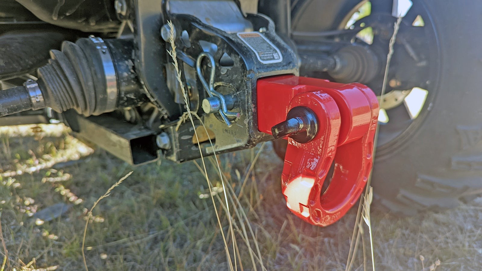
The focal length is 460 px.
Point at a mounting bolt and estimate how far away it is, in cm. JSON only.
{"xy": [297, 125], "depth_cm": 39.9}
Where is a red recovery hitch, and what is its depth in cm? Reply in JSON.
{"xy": [320, 141], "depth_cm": 40.4}
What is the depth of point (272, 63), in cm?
50.7
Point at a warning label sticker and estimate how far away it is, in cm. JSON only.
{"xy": [261, 47], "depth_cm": 51.9}
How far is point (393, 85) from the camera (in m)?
0.698
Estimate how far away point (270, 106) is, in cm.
48.3
